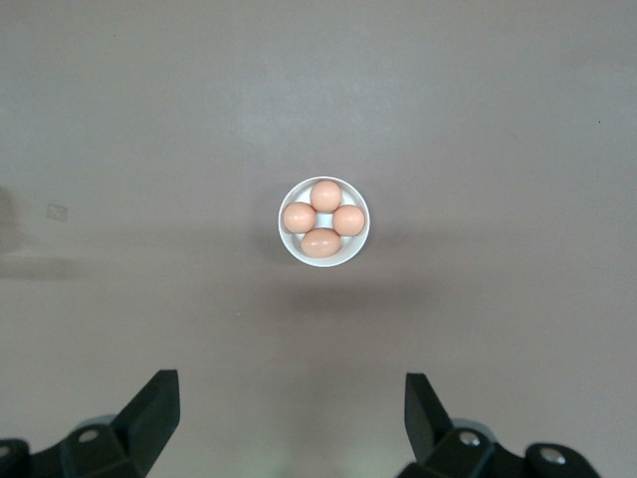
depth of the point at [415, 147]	527mm
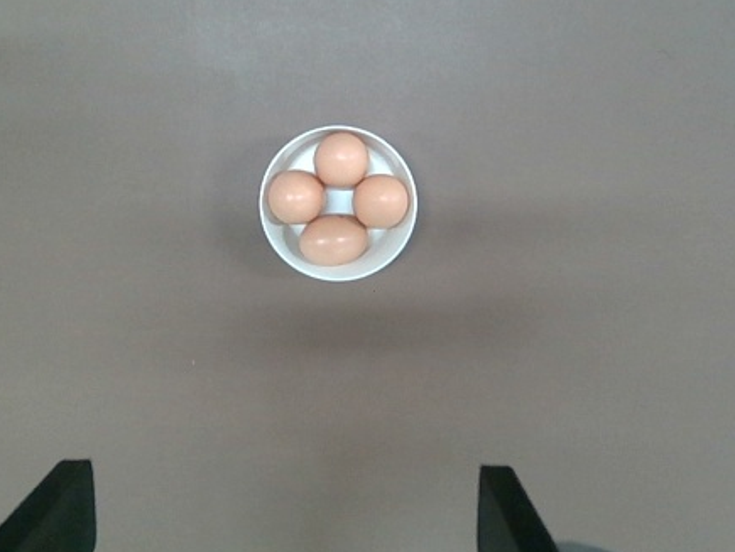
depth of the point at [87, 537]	147mm
